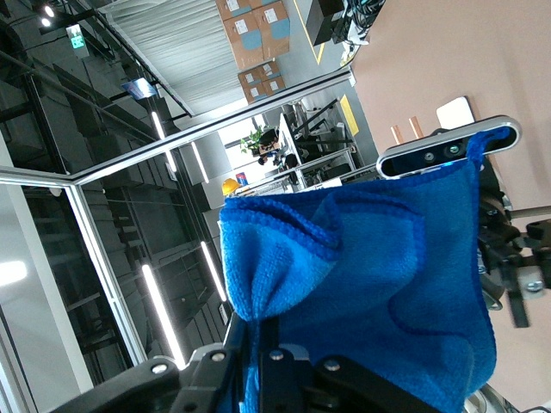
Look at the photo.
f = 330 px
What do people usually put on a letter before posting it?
A postage stamp
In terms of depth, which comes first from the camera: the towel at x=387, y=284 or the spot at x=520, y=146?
Should be the towel at x=387, y=284.
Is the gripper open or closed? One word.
Closed
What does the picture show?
A gripper holds up a blue cloth in an indoor workspace with cardboard boxes, bright strip lights and a metal frame.
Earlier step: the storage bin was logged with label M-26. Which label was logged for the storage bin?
The storage bin was logged with label M-26.
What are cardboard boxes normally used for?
Storing or shipping things
